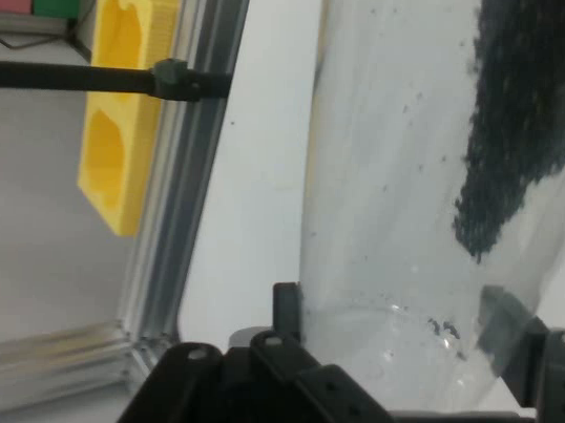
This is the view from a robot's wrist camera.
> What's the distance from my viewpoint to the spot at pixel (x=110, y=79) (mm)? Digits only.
568
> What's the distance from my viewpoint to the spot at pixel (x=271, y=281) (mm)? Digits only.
542
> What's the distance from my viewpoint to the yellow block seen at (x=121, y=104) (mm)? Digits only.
802
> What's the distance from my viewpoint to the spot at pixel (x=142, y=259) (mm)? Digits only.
833
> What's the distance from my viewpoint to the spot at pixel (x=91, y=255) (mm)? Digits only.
1152
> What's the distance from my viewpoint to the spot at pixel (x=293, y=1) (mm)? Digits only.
490
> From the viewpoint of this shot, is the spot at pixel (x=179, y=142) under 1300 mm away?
yep
